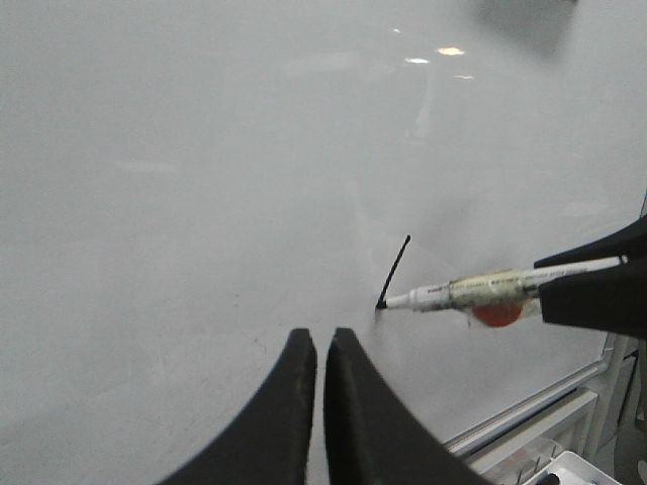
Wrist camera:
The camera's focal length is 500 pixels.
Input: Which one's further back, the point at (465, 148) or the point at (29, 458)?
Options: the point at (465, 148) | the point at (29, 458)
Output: the point at (465, 148)
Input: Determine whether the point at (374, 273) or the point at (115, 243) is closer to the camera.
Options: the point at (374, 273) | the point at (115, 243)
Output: the point at (115, 243)
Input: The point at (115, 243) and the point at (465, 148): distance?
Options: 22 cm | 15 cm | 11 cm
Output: 22 cm
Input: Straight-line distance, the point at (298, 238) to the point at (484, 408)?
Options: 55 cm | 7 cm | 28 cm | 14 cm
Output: 28 cm
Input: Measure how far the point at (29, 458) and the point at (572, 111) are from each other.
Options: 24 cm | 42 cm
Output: 42 cm
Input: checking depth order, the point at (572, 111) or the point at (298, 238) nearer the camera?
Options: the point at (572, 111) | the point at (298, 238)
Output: the point at (298, 238)
